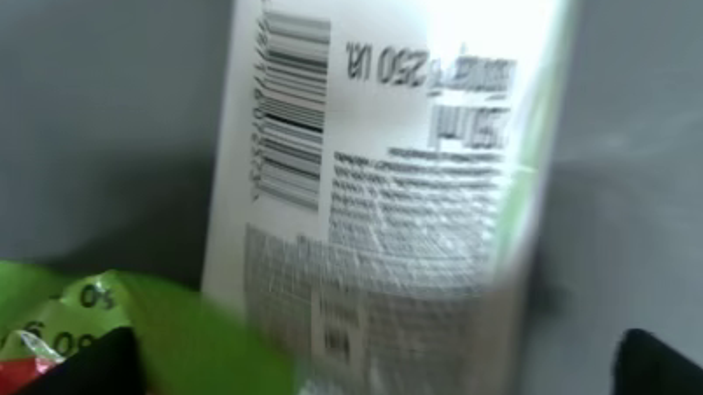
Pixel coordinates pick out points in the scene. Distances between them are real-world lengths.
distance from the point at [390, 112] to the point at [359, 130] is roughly 0.5 cm
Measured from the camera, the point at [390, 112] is 8.0 cm away.
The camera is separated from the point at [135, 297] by 10.2 cm.
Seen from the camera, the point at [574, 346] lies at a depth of 12.1 cm.
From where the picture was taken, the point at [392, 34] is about 7.8 cm away.
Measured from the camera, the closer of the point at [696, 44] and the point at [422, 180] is the point at [422, 180].
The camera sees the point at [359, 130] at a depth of 8.1 cm.
